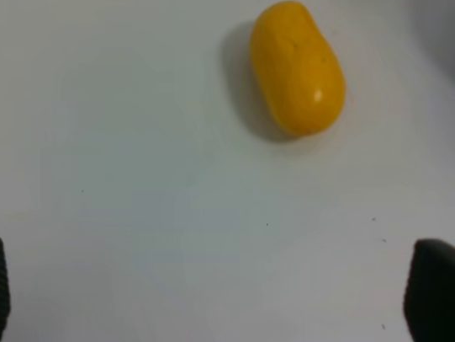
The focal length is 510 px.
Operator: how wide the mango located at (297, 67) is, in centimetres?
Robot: Looks like 5.9 cm.
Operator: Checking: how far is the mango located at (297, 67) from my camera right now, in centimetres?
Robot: Close to 35.9 cm.
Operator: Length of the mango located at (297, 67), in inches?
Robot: Approximately 4.0 in.
